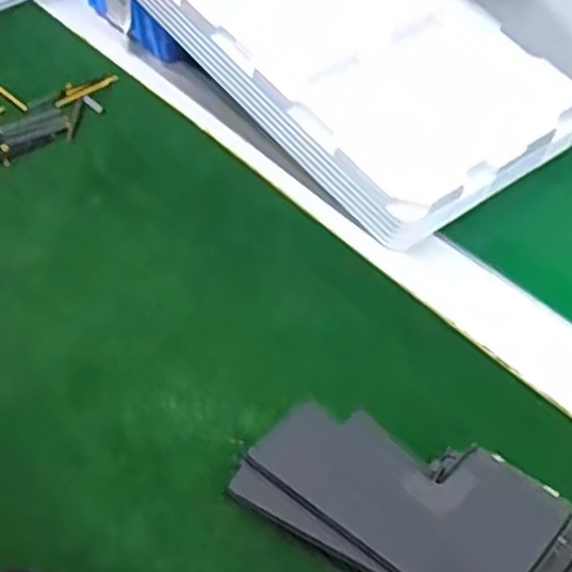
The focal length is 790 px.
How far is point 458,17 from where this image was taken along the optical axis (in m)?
0.50

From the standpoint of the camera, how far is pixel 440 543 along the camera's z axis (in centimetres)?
28.5

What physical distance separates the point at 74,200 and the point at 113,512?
207 mm

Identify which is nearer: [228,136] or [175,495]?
[175,495]

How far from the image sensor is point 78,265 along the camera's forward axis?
0.43m

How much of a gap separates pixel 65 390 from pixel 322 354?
4.86 inches

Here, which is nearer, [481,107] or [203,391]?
[203,391]

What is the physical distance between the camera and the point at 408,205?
1.347 ft

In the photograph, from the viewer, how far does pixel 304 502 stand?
29.9 cm

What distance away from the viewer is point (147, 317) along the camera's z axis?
39.8 cm

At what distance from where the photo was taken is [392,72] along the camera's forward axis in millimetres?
467

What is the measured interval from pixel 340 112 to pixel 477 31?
0.12m

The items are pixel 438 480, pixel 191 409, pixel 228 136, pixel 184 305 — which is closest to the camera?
pixel 438 480

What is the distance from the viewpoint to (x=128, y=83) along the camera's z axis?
552 millimetres

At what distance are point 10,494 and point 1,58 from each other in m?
0.39

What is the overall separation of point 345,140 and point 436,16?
12.9 centimetres

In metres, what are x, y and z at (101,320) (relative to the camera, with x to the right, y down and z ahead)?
(-0.095, 0.018, 0.399)

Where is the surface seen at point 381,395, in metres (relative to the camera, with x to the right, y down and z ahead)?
(0.043, 0.050, 0.359)

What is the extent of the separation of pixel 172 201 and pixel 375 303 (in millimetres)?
142

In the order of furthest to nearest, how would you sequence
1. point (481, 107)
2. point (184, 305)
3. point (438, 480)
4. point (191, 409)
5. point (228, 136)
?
point (228, 136), point (481, 107), point (184, 305), point (191, 409), point (438, 480)

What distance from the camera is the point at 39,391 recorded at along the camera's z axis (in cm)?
36.7

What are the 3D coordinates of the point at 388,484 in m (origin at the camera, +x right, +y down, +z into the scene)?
(0.039, 0.076, 0.300)

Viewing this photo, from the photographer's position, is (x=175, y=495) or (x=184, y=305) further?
(x=184, y=305)
